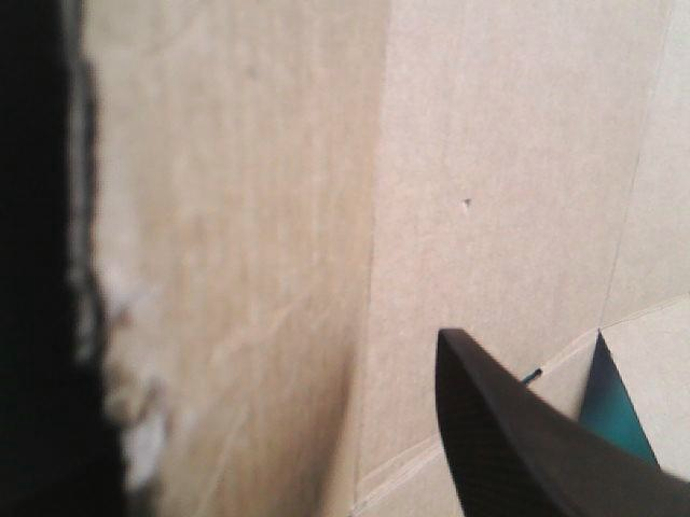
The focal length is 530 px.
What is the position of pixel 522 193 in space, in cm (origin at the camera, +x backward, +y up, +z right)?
(-16.5, 1.2, 5.6)

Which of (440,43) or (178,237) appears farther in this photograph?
(440,43)

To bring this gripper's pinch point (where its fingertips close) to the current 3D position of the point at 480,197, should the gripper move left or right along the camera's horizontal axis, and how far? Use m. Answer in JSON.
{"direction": "right", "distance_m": 0.038}

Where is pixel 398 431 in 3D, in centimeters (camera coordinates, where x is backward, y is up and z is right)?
(-15.9, -5.9, 1.7)

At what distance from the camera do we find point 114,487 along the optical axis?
0.215 ft

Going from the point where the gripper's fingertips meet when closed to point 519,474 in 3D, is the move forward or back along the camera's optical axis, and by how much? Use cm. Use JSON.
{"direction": "back", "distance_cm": 5.1}

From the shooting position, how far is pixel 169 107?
0.265 feet

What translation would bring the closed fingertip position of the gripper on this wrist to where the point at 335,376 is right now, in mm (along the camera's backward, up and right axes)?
(-9, -4, -3)

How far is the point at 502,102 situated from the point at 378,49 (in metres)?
0.051

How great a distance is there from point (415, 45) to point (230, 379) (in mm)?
77

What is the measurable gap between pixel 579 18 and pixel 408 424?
0.130 m

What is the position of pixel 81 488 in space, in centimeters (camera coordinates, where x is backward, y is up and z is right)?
(-6.5, -3.1, -3.1)

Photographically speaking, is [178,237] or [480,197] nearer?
[178,237]

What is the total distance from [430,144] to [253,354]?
6.4cm

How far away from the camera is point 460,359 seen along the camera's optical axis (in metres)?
0.099

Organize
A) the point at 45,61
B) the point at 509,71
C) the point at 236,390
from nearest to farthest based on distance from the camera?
1. the point at 45,61
2. the point at 236,390
3. the point at 509,71

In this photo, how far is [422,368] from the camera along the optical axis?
0.157m

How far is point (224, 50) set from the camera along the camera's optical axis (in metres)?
0.084

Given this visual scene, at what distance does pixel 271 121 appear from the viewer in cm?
9.4

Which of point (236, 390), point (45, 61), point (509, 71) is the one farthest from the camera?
point (509, 71)

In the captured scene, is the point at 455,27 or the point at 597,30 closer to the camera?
the point at 455,27

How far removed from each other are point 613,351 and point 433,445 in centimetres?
14.0

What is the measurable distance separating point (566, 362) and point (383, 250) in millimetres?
155

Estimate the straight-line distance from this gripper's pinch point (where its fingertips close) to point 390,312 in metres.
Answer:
0.023

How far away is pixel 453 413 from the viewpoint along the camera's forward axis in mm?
104

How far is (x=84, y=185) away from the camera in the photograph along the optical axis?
2.96 inches

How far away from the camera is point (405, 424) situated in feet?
0.528
